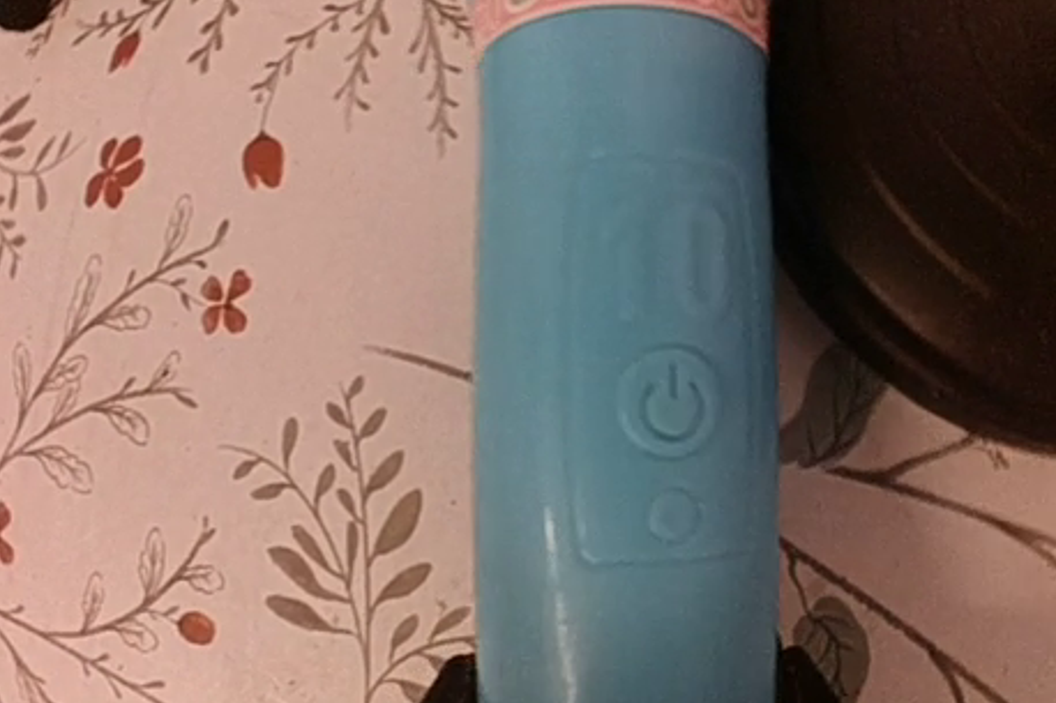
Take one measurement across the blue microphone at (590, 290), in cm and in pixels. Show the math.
Real size ≈ 3.1 cm
Opposite edges: (478, 290), (771, 290)
Size in pixels = 771 - 478 = 293 px
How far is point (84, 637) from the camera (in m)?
0.111
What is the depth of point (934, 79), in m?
0.099
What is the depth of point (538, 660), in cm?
7.2
